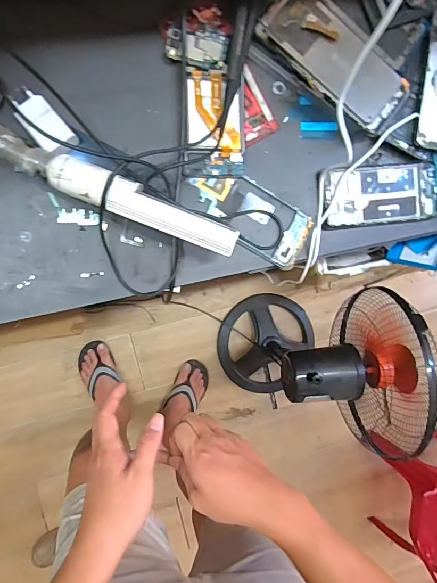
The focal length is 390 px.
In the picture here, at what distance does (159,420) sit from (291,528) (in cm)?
17.4

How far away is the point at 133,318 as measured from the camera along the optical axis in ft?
3.974

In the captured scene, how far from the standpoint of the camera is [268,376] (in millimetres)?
1274

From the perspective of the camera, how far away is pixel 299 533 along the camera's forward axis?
376 mm

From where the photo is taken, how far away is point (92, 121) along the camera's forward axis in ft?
1.418

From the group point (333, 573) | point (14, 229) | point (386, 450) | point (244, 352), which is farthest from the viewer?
point (244, 352)

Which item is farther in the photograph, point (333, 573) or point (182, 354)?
point (182, 354)

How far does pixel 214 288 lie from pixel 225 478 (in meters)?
0.870

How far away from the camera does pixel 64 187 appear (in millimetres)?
385

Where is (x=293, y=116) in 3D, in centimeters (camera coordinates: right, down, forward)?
(9.0, -21.0, 47.3)

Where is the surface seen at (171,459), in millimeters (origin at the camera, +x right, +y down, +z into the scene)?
(-58, 208, 474)

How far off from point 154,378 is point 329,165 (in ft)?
3.074

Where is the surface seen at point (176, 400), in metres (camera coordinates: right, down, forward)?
(-0.127, 0.336, 1.186)

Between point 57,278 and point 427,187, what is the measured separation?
1.542ft

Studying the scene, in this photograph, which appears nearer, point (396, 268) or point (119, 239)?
point (119, 239)

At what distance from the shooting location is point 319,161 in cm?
48.0

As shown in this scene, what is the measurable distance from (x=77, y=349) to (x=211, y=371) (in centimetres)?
41.9

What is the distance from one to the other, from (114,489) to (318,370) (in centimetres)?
46.1

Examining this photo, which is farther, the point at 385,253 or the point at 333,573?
the point at 385,253

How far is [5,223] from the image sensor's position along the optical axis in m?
0.426

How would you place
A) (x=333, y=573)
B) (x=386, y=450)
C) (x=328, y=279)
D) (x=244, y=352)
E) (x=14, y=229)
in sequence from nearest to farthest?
1. (x=333, y=573)
2. (x=14, y=229)
3. (x=386, y=450)
4. (x=328, y=279)
5. (x=244, y=352)

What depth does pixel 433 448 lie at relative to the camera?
4.750 ft

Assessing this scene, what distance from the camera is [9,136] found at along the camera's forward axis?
1.291 ft
